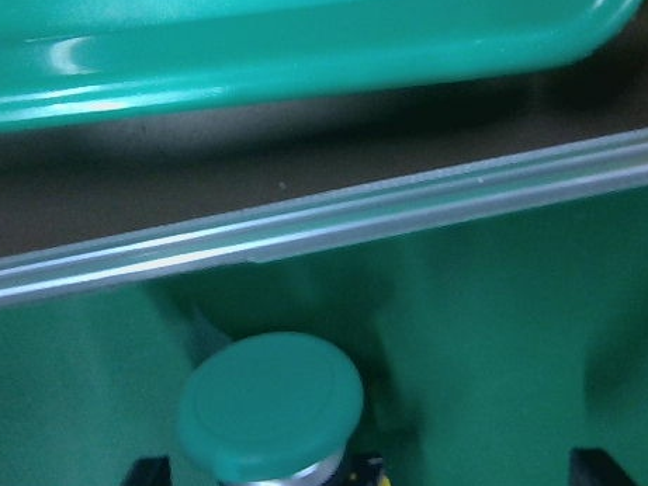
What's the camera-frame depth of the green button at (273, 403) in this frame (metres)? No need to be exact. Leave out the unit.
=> 0.14
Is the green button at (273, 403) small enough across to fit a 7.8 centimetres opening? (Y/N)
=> Y.
